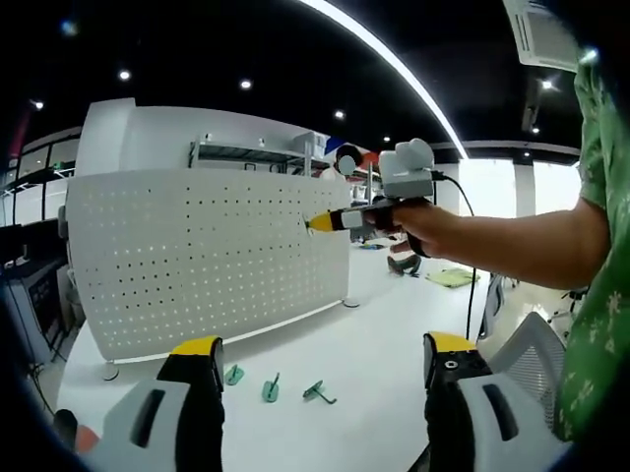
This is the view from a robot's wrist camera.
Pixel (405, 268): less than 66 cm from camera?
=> no
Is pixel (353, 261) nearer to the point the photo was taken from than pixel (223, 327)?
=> no
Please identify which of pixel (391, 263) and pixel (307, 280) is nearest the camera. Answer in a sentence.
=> The closer one is pixel (307, 280).
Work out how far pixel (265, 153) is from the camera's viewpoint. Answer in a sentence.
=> It's 247.9 cm away.
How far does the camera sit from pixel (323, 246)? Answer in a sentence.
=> It's 56.6 cm away.
